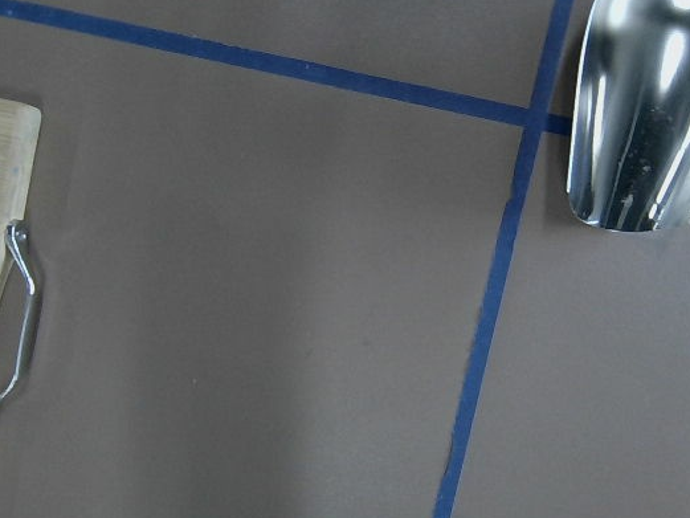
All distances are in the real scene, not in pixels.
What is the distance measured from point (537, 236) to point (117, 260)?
231 millimetres

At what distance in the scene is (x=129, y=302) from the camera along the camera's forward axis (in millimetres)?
341

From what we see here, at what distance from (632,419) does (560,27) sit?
8.63 inches

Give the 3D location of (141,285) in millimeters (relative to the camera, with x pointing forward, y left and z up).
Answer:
(341, 112, -15)

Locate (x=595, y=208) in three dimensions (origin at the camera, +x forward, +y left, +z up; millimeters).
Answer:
(319, -132, 26)

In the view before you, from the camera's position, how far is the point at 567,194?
0.33m

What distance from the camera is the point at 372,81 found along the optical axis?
1.081 feet

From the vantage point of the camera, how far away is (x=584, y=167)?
1.030ft

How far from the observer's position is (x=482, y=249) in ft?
1.10

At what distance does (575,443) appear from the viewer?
13.44 inches

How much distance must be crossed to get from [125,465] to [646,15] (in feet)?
1.19

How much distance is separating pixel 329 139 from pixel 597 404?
0.688 ft

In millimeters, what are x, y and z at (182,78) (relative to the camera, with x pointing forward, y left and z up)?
(332, 88, 97)

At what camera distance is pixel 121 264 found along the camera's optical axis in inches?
13.38

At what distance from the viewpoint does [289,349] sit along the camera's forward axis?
341mm

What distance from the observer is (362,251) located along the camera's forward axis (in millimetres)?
336

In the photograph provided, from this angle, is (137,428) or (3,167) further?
(137,428)

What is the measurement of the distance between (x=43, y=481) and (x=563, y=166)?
1.113ft

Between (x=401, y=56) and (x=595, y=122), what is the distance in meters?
0.11

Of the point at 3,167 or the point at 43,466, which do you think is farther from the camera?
the point at 43,466
